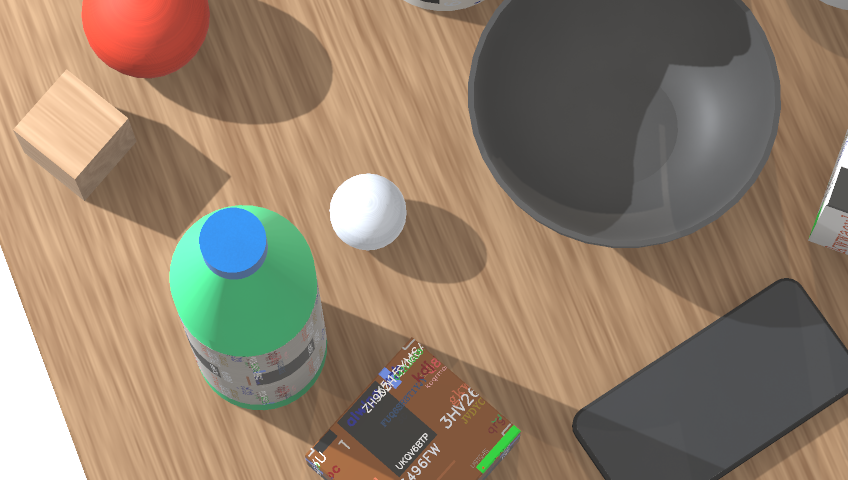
Calculate the distance from the ball at pixel (368, 212) to the spot at (814, 183). [m]
Answer:
0.24 metres
Report the depth value at the bottle at pixel (250, 306). [m]
Answer:
1.31 metres
Given 0.7 metres, is the spot at (789, 348) nearer the camera than that? Reply YES or NO.
Answer:
NO
